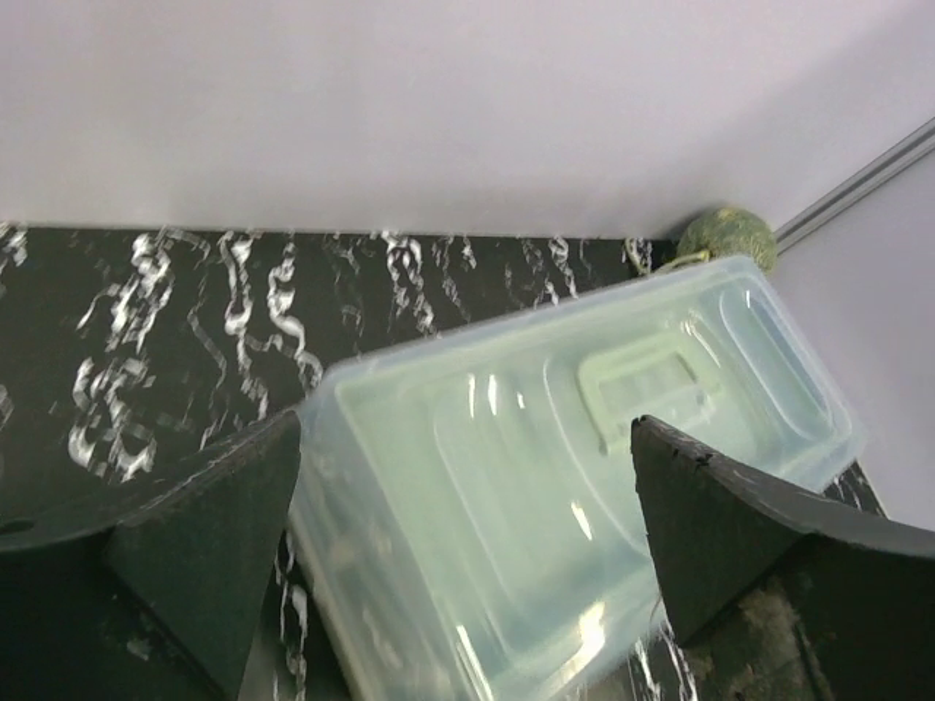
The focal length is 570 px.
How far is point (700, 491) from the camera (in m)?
0.10
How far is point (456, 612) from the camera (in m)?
0.27
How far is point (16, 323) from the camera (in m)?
0.42
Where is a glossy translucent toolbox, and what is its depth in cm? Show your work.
Pixel: (469, 532)
Opposite edges: (529, 313), (624, 657)
Span in pixels = sqrt((624 - 529)^2 + (657 - 313)^2) = 357 px
Physical span ≈ 19.9 cm
Distance from the camera = focal length * physical span / span in pixels = 570 * 19.9 / 357 = 31.8 cm
